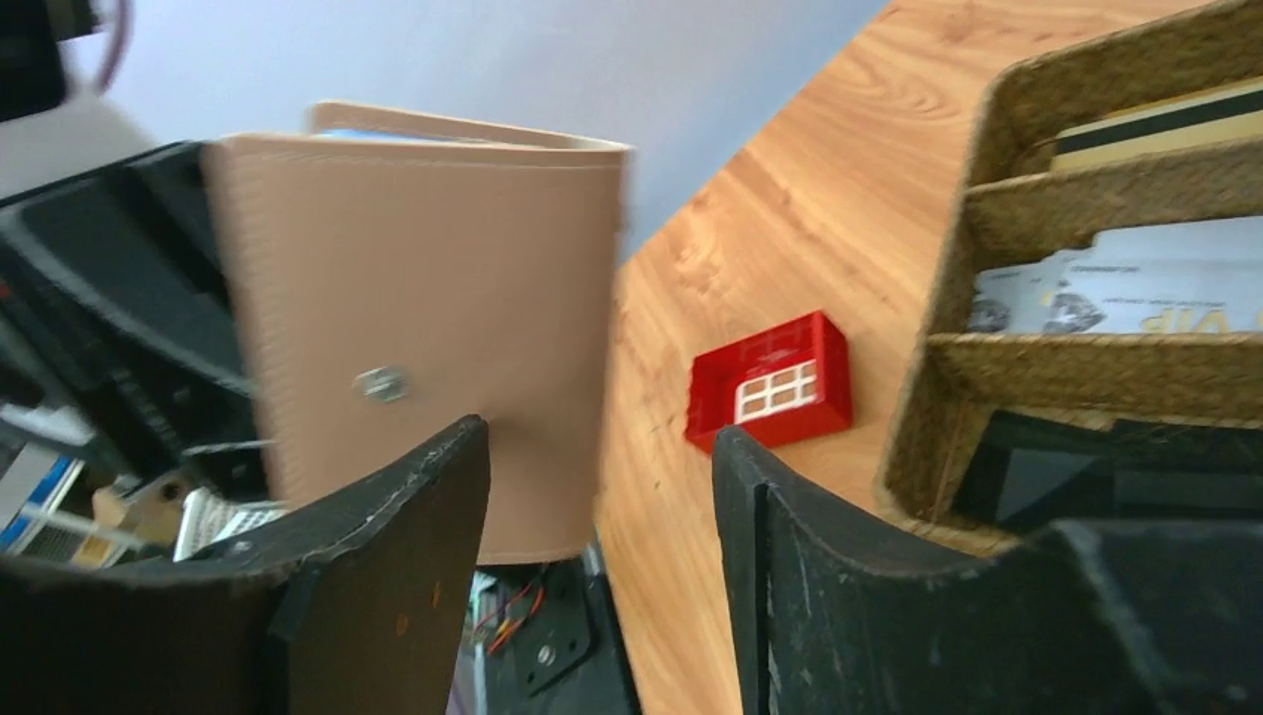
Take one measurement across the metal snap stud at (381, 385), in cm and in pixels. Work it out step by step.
Actual span ≈ 1.1 cm
Edge pixels: (353, 385), (408, 385)
Span in pixels = 408 - 353 = 55 px
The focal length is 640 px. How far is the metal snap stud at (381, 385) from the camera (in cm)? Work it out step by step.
Depth = focal length × actual span / span in pixels = 640 × 1.1 / 55 = 12.8 cm
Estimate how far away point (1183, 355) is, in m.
0.220
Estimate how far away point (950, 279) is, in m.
0.302
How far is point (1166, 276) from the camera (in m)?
0.266
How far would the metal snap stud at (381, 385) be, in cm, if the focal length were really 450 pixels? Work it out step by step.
Depth = focal length × actual span / span in pixels = 450 × 1.1 / 55 = 9.0 cm
